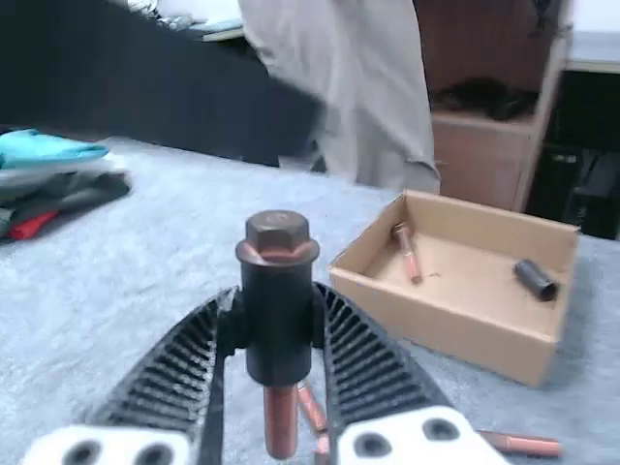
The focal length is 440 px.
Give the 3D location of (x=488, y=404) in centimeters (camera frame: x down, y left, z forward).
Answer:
(10.8, -11.1, 26.6)

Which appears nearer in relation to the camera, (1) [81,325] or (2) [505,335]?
(2) [505,335]

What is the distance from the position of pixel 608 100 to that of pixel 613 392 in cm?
106.9

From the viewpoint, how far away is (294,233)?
10.9cm

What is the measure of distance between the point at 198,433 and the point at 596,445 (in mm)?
257

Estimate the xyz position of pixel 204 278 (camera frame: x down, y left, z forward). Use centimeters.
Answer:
(4.6, 8.8, 38.8)

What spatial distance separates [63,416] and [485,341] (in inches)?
10.64

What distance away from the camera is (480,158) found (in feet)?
3.649

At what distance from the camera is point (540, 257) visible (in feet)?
1.246

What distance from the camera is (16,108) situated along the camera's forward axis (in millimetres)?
98

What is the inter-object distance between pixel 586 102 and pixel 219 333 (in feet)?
4.227

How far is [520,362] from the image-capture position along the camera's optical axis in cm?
26.9

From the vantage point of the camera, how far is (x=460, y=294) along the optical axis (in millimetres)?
351

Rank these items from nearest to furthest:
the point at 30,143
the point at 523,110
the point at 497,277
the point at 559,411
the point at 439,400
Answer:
1. the point at 439,400
2. the point at 559,411
3. the point at 497,277
4. the point at 30,143
5. the point at 523,110

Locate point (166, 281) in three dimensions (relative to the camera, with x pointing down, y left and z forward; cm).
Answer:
(4.9, 12.1, 38.7)

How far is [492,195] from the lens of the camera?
1129 mm

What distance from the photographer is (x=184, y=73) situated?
115 mm

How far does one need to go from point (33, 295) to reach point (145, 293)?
0.331 ft

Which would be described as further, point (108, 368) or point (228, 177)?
point (228, 177)

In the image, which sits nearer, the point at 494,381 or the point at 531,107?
the point at 494,381

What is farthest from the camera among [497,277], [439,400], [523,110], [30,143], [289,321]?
[523,110]

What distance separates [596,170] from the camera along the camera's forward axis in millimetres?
1329

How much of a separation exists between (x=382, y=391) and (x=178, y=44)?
9.4 centimetres
